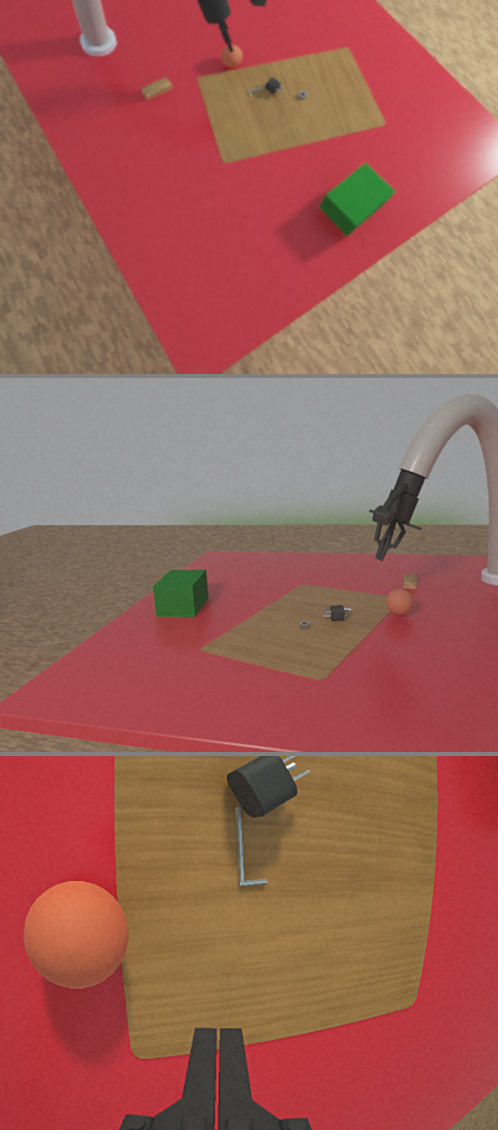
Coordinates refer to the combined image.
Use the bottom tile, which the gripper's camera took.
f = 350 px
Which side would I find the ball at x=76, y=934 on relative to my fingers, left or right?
I'd say left.
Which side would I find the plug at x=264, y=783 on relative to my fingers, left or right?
I'd say right.
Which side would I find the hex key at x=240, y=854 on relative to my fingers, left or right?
I'd say right.
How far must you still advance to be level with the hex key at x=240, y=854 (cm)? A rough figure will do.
About 13 centimetres.
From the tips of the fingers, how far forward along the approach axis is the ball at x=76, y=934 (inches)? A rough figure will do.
Still 2 inches.
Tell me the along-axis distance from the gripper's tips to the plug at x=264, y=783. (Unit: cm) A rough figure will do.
12 centimetres more.
